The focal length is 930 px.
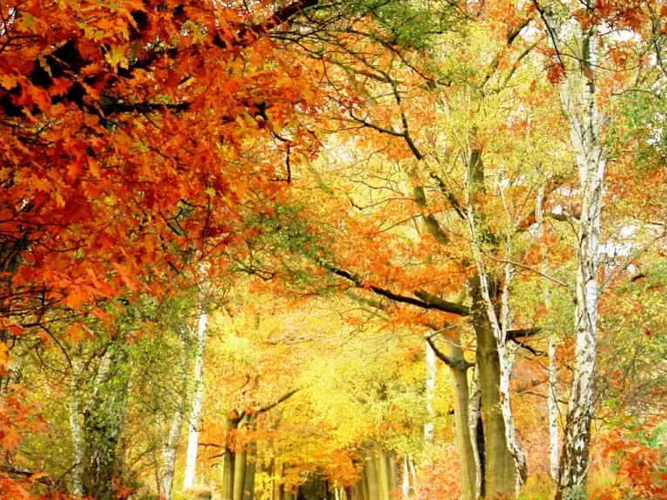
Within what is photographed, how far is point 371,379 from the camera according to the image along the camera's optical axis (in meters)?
31.4

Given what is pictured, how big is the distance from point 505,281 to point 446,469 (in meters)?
14.4

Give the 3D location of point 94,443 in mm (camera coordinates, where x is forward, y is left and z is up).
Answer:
(16203, 4197, -3397)

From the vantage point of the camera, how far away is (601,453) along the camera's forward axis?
10747 millimetres

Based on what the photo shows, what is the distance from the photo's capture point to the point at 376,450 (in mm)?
40311

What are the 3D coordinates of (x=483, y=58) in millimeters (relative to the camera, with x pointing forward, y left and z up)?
(19557, -3129, 4010)

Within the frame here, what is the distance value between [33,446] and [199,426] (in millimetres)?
12715

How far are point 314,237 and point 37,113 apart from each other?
9.53 meters

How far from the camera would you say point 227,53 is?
7.35 m

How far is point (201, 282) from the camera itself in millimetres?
17384

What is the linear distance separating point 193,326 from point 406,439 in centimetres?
1377

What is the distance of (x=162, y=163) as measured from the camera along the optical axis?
316 inches

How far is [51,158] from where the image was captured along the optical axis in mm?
7546

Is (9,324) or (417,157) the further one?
(417,157)

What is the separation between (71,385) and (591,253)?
29.0 ft

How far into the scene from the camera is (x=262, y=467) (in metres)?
43.6

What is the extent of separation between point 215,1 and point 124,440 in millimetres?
12183

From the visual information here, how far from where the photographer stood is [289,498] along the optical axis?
48964 millimetres

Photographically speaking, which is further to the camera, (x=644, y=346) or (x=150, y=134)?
(x=644, y=346)

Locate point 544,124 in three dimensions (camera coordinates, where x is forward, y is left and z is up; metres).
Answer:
(19.90, -4.50, 2.68)

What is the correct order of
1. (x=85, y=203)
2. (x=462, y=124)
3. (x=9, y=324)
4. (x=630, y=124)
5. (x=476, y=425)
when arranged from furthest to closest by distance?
(x=476, y=425) > (x=462, y=124) > (x=630, y=124) > (x=85, y=203) > (x=9, y=324)

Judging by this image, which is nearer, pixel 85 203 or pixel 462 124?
pixel 85 203

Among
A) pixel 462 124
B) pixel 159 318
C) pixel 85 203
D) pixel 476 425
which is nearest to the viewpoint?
pixel 85 203
